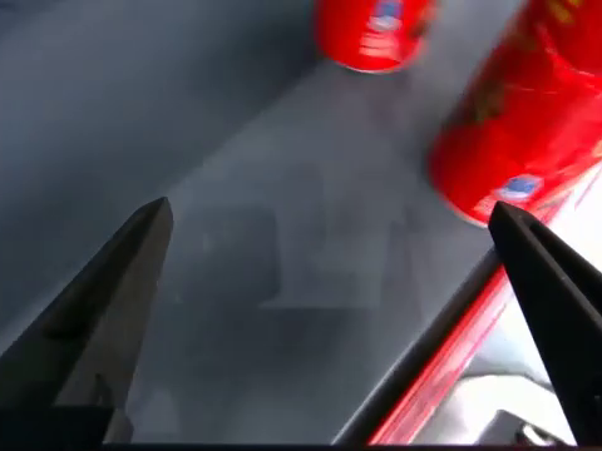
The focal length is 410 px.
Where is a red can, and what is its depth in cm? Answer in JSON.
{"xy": [371, 30], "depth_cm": 19.4}
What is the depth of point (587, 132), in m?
0.128
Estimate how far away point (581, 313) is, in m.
0.085
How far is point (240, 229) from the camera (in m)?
0.197
